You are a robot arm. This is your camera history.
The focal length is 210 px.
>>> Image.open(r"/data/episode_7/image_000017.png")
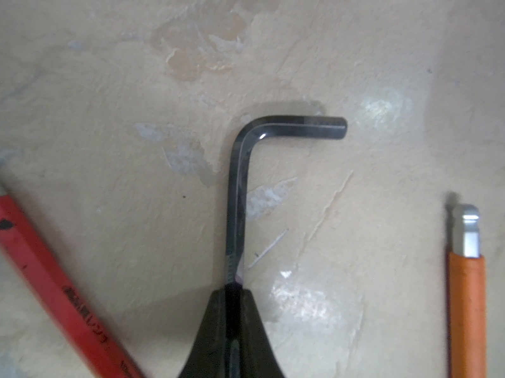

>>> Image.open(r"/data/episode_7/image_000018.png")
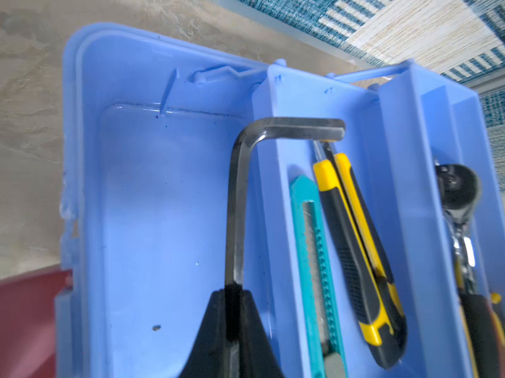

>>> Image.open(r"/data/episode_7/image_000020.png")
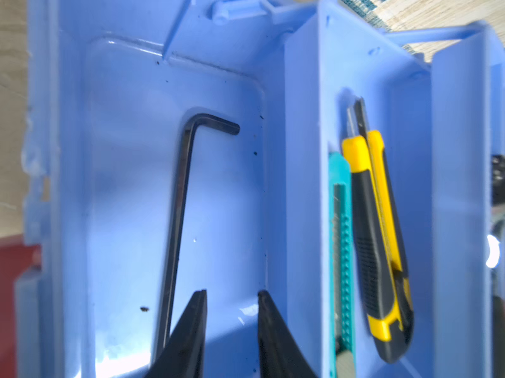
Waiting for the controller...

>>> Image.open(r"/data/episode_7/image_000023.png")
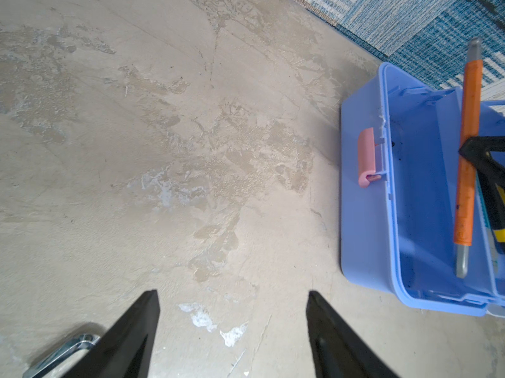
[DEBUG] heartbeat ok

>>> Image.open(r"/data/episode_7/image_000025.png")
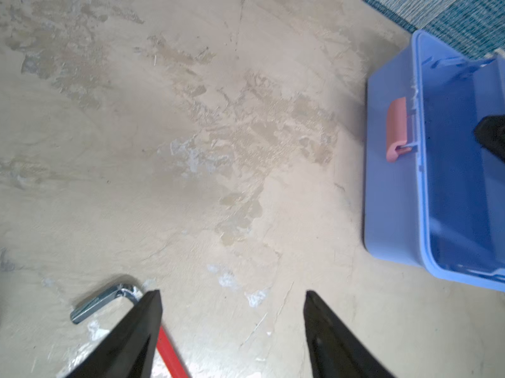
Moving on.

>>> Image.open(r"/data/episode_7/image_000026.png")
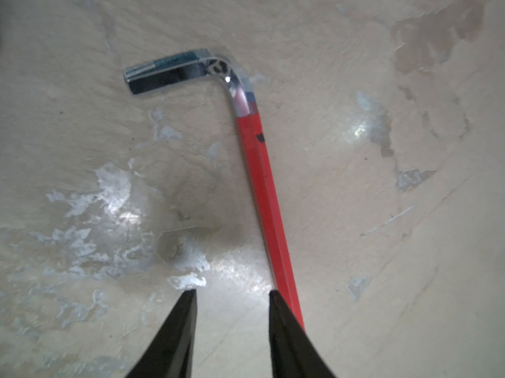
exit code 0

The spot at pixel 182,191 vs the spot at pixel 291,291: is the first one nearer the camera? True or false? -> true
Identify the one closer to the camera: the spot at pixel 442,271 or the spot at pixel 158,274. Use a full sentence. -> Weighing the spot at pixel 442,271 against the spot at pixel 158,274 for camera distance, the nearer is the spot at pixel 158,274.
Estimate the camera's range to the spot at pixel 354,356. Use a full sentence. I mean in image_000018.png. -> From where the picture was taken, the spot at pixel 354,356 is about 15.8 cm away.
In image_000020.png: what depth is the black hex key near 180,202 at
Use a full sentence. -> The z-distance from the camera to the black hex key near 180,202 is 14.8 cm.
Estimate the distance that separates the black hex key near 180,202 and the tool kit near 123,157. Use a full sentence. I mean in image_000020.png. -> The real-world distance between the black hex key near 180,202 and the tool kit near 123,157 is approximately 4.7 cm.
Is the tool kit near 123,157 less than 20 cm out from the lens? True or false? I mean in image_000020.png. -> true
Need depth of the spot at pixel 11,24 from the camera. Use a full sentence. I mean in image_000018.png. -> From the look of it, the spot at pixel 11,24 is 12.8 cm from the camera.
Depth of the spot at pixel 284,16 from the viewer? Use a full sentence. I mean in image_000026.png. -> The range from the camera to the spot at pixel 284,16 is 9.7 cm.
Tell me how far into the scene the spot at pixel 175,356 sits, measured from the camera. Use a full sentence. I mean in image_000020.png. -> The spot at pixel 175,356 has a depth from the camera of 6.0 cm.
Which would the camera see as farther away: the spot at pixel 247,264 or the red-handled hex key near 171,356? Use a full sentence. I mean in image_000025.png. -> Of the spot at pixel 247,264 and the red-handled hex key near 171,356, the one farther from the camera is the spot at pixel 247,264.
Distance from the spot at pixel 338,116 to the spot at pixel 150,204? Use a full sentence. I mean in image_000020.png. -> The spot at pixel 338,116 lies at a distance from the spot at pixel 150,204 of about 13.3 cm.
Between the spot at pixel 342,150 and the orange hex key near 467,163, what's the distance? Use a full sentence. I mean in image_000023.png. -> Going straight from the spot at pixel 342,150 to the orange hex key near 467,163 covers 12.3 cm.
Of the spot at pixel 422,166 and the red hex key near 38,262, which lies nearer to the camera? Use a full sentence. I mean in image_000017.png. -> Between the red hex key near 38,262 and the spot at pixel 422,166, the nearer to the camera turns out to be the red hex key near 38,262.
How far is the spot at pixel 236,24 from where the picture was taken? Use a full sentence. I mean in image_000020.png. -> In camera coordinates, the spot at pixel 236,24 has a depth of 11.4 cm.
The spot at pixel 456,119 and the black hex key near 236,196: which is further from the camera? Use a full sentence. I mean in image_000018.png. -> When the spot at pixel 456,119 and the black hex key near 236,196 are compared by camera distance, the farther is the spot at pixel 456,119.
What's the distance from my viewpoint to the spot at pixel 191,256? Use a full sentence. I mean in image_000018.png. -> The spot at pixel 191,256 lies at roughly 17.7 cm from the camera.
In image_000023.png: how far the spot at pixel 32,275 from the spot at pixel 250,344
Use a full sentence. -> The real-world distance between the spot at pixel 32,275 and the spot at pixel 250,344 is approximately 19.9 cm.
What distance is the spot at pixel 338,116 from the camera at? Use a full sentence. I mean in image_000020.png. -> The camera sees the spot at pixel 338,116 at a depth of 13.5 cm.
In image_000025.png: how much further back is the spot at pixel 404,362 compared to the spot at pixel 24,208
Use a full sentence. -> Compared with the spot at pixel 24,208, the spot at pixel 404,362 is farther from the lens by 12.3 cm.
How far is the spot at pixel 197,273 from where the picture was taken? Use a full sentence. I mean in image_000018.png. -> The distance between the lens and the spot at pixel 197,273 is 17.9 cm.
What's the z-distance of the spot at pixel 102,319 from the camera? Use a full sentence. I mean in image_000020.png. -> The spot at pixel 102,319 appears at a camera distance of 12.3 cm.
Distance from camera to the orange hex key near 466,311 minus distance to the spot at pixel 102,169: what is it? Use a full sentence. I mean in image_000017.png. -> How much farther the orange hex key near 466,311 is than the spot at pixel 102,169 from the camera: 2.6 cm.
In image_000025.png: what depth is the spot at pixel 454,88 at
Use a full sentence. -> The distance between the lens and the spot at pixel 454,88 is 34.1 cm.
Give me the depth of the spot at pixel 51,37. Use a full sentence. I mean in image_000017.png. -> Relative to the camera, the spot at pixel 51,37 sits at a depth of 7.5 cm.
